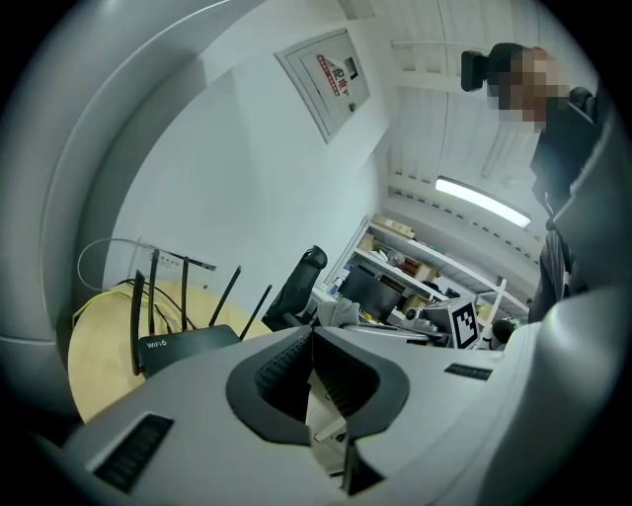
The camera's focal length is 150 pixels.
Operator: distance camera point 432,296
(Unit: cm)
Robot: about 116.5 centimeters
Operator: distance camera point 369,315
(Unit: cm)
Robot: about 148.3 centimeters
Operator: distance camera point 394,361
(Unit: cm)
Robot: about 5.5 centimeters
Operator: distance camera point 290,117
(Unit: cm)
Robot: about 48.5 centimeters
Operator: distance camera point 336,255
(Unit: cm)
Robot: about 193.4 centimeters
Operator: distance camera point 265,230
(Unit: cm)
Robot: about 68.5 centimeters
